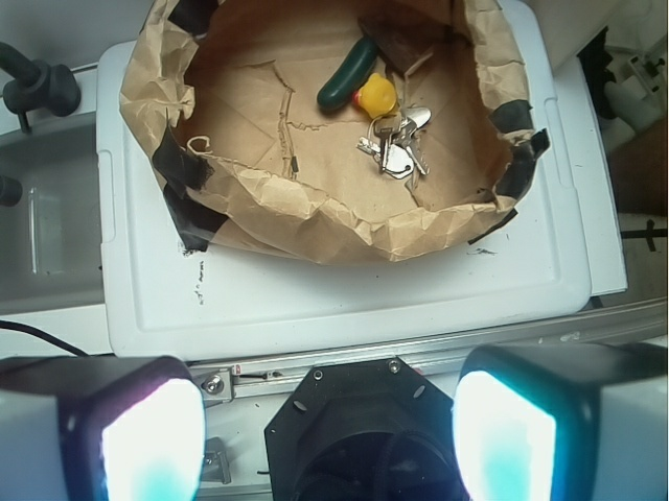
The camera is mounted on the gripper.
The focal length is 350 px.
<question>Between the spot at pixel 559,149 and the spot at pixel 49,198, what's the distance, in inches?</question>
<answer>18.0 inches or so.</answer>
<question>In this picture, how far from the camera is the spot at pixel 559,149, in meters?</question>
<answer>0.275 meters from the camera.</answer>
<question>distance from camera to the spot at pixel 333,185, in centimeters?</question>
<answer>About 28.0 centimeters from the camera.</answer>
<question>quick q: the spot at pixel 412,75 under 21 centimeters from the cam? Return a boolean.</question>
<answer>false</answer>
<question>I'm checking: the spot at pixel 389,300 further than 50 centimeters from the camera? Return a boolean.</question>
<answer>false</answer>
